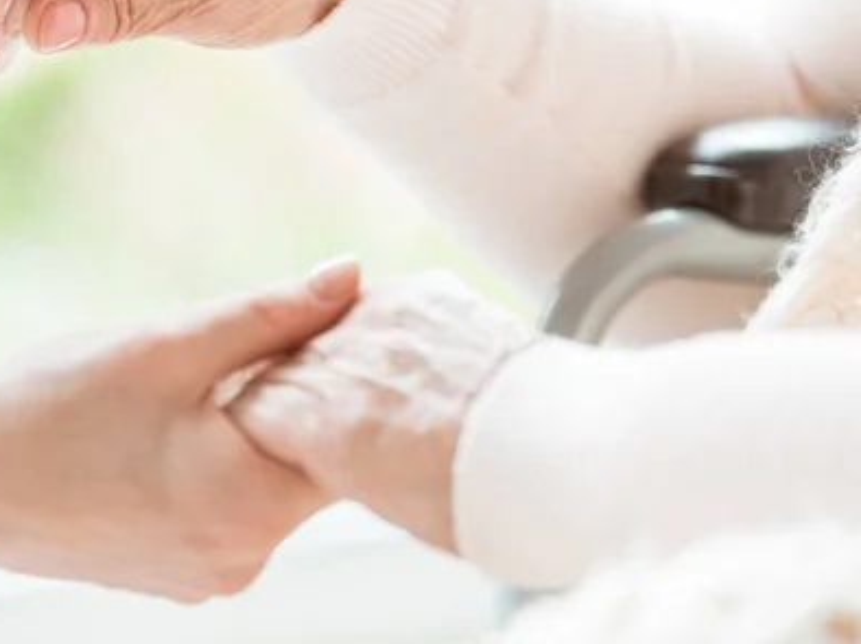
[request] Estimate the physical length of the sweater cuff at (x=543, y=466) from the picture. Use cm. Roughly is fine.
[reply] That's around 9 centimetres.
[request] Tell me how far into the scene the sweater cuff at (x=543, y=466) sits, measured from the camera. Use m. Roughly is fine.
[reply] I'd estimate 1.01 metres.
